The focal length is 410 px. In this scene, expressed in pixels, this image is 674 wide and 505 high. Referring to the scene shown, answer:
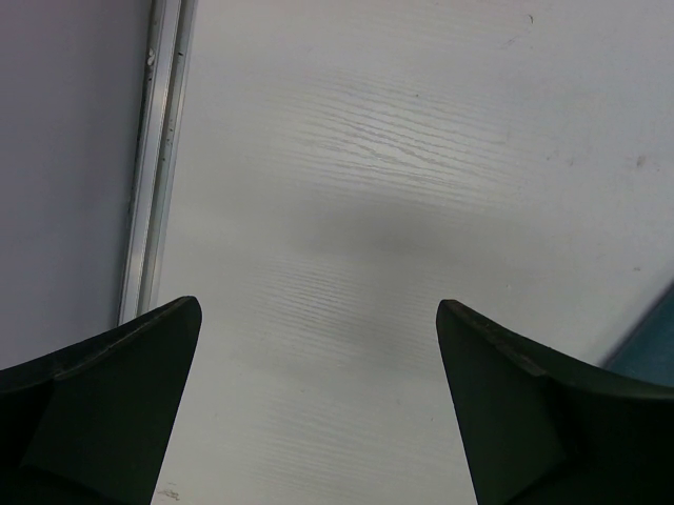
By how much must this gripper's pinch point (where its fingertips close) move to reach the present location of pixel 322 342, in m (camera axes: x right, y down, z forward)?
(-0.001, 0.039, 0.126)

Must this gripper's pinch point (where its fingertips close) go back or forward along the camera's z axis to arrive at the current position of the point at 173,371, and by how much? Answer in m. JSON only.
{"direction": "back", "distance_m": 0.023}

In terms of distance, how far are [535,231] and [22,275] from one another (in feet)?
1.029

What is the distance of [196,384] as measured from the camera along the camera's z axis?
29.3 cm

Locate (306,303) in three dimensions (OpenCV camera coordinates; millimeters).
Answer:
(-17, 29, 272)

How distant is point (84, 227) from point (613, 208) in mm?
338

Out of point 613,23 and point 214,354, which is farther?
point 214,354

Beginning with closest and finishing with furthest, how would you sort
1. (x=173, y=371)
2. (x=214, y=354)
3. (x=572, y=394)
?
1. (x=572, y=394)
2. (x=173, y=371)
3. (x=214, y=354)

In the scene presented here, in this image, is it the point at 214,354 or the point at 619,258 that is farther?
the point at 214,354

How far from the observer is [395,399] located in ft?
0.905

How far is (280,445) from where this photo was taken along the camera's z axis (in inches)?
11.52

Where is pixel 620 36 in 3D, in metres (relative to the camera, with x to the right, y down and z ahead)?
(0.159, -0.123, 0.225)

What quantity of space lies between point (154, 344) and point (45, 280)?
204mm

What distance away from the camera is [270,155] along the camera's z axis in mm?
259

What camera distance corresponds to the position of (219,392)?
0.957 feet

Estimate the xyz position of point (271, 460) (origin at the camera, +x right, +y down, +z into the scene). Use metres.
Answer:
(-0.044, 0.145, 0.295)

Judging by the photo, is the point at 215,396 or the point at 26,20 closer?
the point at 26,20

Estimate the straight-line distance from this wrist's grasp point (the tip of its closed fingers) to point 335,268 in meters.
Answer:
0.117

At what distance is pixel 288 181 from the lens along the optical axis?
0.261m

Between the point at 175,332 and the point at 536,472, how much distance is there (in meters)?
0.103

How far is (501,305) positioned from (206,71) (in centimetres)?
23.6

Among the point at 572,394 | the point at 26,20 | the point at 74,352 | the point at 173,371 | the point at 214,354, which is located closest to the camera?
the point at 572,394

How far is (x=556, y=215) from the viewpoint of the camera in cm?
24.4

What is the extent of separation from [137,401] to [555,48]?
0.266 m

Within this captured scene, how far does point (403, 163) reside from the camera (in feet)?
0.821

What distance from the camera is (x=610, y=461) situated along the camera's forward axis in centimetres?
5.9

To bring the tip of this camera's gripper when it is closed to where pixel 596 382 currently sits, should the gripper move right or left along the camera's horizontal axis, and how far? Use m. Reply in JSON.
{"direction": "right", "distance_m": 0.052}
